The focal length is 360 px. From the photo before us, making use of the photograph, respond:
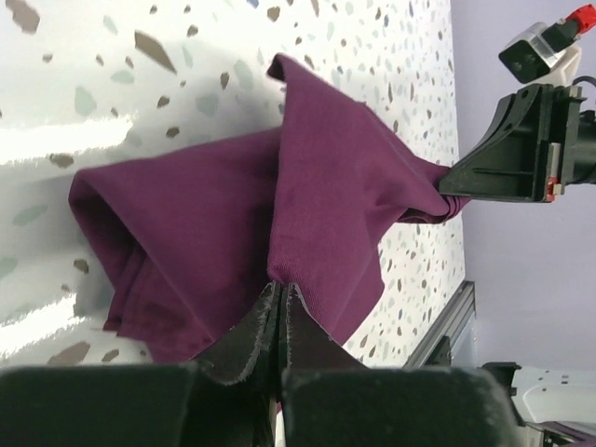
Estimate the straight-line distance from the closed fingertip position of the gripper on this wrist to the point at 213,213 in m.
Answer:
0.074

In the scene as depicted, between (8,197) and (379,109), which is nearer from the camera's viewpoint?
(8,197)

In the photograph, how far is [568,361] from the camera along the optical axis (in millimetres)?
761

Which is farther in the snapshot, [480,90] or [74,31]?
[480,90]

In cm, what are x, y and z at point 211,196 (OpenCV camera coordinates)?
(-5.2, -1.7, 20.6)

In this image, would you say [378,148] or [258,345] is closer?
[258,345]

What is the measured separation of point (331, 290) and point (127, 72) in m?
0.179

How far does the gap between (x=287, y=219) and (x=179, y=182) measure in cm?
7.1

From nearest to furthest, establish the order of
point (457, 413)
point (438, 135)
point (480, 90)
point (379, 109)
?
1. point (457, 413)
2. point (379, 109)
3. point (438, 135)
4. point (480, 90)

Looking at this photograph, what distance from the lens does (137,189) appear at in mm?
188

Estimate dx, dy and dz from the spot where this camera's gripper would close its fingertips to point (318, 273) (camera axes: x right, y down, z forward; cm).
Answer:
(1.5, -0.1, 3.5)

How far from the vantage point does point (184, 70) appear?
249mm

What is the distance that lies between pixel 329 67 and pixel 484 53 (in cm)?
45.6

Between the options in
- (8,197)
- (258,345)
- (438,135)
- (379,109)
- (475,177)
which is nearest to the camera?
(258,345)

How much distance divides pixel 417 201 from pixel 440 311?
48.8cm

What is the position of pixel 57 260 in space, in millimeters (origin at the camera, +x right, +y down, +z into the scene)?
(-134, 18, 195)

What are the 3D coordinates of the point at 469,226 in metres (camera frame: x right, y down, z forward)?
(0.361, 0.001, 0.787)

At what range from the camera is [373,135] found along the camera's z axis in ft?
0.756

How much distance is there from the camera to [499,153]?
12.45 inches

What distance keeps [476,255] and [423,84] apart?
416 millimetres

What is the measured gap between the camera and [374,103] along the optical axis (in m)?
0.457

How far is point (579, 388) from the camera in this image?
46.6 cm

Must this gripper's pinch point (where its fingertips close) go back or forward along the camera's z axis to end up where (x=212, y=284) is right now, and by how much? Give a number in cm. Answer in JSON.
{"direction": "forward", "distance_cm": 3.7}

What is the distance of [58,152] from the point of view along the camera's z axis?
0.193 meters

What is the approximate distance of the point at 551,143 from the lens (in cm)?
29.9

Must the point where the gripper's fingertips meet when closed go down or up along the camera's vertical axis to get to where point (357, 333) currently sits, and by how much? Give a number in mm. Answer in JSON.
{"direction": "down", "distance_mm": 108}
